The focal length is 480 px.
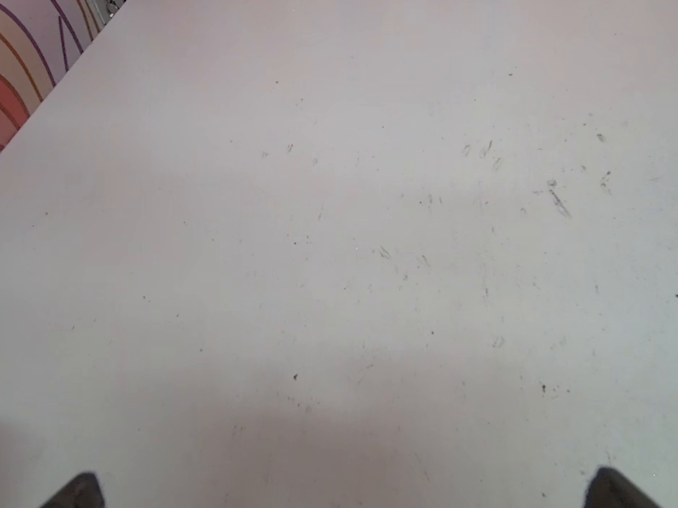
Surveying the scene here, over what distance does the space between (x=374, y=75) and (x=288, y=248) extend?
134mm

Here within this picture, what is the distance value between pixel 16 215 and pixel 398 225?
0.650 ft

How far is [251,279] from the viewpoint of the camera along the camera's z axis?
217 mm

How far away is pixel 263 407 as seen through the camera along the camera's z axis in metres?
0.182

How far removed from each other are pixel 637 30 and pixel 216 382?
323 millimetres

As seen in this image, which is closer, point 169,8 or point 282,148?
point 282,148

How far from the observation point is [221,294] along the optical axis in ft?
0.699

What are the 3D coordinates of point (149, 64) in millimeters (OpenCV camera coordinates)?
(-129, -122, 325)

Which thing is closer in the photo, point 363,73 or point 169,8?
point 363,73

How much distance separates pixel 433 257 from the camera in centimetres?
21.5

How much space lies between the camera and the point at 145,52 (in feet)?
1.099

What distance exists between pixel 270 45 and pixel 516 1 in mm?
178

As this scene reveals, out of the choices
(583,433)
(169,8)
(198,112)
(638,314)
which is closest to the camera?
(583,433)

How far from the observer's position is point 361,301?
205 millimetres

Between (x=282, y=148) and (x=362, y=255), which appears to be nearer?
(x=362, y=255)

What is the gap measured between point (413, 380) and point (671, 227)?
0.445ft

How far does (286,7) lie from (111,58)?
0.130m

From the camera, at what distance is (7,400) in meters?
0.192

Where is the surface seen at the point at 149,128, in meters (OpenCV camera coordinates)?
(-0.113, -0.070, 0.285)

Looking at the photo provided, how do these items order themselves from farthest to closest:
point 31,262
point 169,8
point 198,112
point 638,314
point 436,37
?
point 169,8 → point 436,37 → point 198,112 → point 31,262 → point 638,314

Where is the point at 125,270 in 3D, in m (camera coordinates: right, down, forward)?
(-0.099, 0.007, 0.225)

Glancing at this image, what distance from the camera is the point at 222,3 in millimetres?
366

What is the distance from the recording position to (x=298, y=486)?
16.6cm
